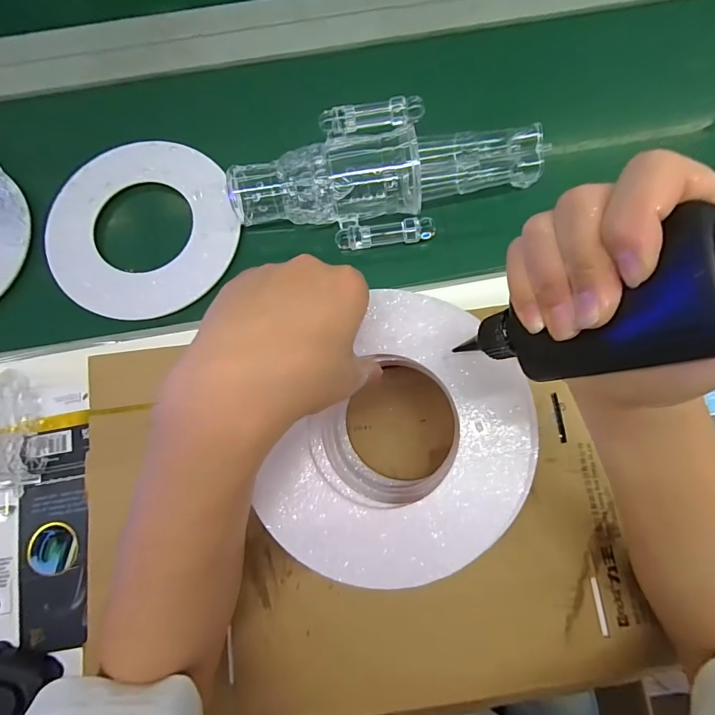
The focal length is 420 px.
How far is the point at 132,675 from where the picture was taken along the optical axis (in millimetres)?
240

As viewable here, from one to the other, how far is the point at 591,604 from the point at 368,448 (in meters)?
0.22

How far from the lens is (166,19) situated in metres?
0.48

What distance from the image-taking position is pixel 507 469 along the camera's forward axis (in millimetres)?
275

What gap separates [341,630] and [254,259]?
1.159ft

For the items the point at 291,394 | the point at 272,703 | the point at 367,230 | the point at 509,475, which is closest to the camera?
the point at 291,394

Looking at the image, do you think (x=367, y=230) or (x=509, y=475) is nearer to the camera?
(x=509, y=475)

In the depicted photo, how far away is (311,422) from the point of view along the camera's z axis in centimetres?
29.0

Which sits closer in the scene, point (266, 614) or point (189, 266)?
point (266, 614)

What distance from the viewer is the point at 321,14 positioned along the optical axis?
1.593ft

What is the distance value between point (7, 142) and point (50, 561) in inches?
17.38

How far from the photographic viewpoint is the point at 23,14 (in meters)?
0.83

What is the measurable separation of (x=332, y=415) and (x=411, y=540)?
116 mm

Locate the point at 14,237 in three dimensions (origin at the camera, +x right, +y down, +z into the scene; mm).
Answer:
(-340, -119, 415)

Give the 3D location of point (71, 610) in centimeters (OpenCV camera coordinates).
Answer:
(-24.0, 21.2, 35.1)

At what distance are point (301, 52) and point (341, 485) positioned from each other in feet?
1.60

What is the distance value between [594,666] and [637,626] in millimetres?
49

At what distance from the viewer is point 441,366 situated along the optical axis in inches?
11.49

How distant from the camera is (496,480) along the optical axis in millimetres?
273

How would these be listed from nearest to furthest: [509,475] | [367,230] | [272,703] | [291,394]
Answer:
[291,394] → [509,475] → [272,703] → [367,230]

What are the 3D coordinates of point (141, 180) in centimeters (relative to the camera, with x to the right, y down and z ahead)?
(-22.6, -18.5, 43.7)

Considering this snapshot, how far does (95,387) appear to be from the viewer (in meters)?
0.39

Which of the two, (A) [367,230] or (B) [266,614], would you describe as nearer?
(B) [266,614]
